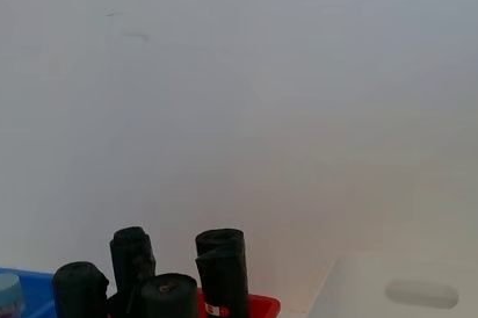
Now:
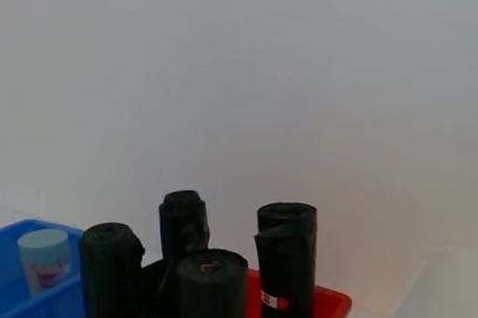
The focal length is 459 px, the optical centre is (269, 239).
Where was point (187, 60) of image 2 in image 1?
[115, 110]
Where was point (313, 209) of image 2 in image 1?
[241, 232]
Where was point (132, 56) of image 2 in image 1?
[62, 108]
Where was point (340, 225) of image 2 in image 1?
[264, 241]
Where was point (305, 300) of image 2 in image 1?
[242, 306]
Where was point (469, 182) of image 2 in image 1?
[361, 197]
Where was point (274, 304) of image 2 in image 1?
[217, 313]
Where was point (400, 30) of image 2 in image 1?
[294, 82]
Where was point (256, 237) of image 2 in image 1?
[197, 260]
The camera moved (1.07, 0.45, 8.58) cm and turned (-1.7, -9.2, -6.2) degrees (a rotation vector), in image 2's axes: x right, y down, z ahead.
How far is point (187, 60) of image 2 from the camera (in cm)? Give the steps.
Match in image 1: (115, 110)
Lens distortion: small
Corrected for the turn = (115, 110) rotated by (1.7, 9.2, 6.2) degrees = (207, 89)
Shift in y = 89 - 60 = 29 px
Pixels from centre = 89 - 239 = -150 px
Depth = (focal length * move down - pixels from centre * move ahead) / shift = (459 * 0.45 - (-150) * 8.58) / 29 = (206.55 - (-1287)) / 29 = 1493.55 / 29 = 51.5 cm
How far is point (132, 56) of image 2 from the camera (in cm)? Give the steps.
Match in image 1: (62, 108)
Lens distortion: small
Corrected for the turn = (62, 108) rotated by (1.7, 9.2, 6.2) degrees = (159, 84)
Shift in y = 84 - 56 = 28 px
Pixels from centre = 84 - 239 = -155 px
Depth = (focal length * move down - pixels from centre * move ahead) / shift = (459 * 0.45 - (-155) * 8.58) / 28 = (206.55 - (-1329.9)) / 28 = 1536.45 / 28 = 54.9 cm
